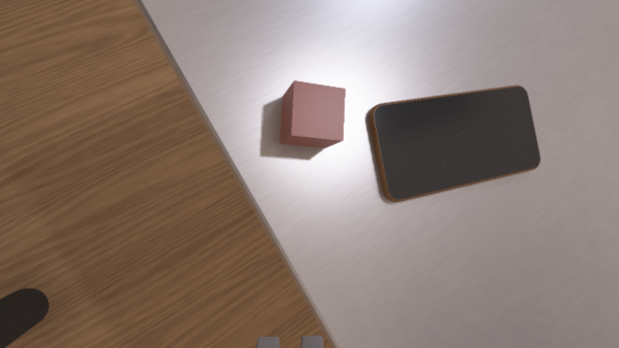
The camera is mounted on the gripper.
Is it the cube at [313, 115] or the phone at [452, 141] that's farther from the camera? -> the phone
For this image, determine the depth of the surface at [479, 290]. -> 287 mm
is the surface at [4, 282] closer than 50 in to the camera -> yes
